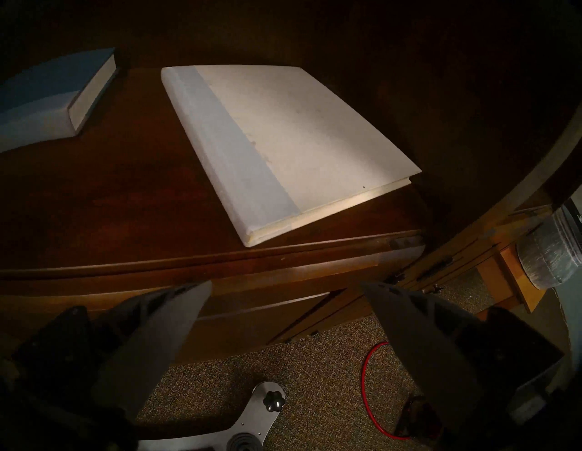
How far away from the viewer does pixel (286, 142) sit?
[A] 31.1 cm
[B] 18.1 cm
B

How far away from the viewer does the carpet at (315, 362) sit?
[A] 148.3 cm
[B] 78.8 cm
B

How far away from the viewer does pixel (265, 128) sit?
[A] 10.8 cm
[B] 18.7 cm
B

